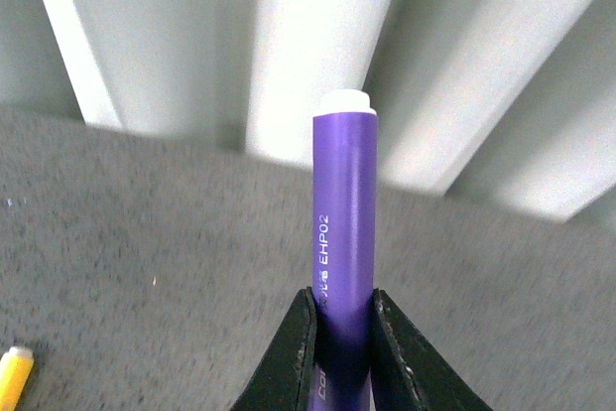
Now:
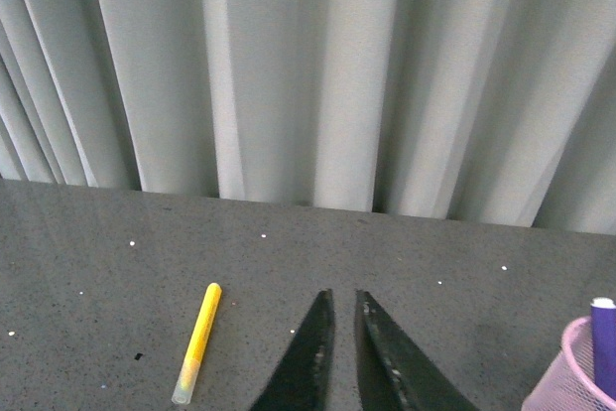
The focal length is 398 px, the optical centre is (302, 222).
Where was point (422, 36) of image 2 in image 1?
out of view
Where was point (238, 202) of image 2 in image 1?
[109, 133]
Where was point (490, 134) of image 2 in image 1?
[565, 71]
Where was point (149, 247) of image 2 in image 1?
out of view
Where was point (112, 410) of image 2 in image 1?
out of view
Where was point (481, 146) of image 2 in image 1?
[541, 89]
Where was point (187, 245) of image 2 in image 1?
out of view
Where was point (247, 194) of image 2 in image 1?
[124, 120]
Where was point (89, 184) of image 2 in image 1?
out of view
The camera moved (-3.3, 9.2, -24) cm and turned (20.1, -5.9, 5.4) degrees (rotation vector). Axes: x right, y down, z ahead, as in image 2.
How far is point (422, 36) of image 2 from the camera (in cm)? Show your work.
Same point in image 1: out of view, so can't triangulate
Depth ≈ 46.4 cm
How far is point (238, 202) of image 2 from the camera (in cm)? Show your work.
Same point in image 1: (109, 133)
Lens distortion: small
Corrected for the turn = (109, 133) rotated by (-20.1, 5.9, -5.4) degrees = (158, 291)
Shift in y = 291 − 202 = 89 px
Pixels from centre = 291 − 222 = 69 px
Depth = (focal length × move down − pixels from centre × move ahead) ÷ shift = (398 × 9.2 − 69 × (-24)) ÷ 89 = (3661.6 − (-1656)) ÷ 89 = 5317.6 ÷ 89 = 59.7 cm
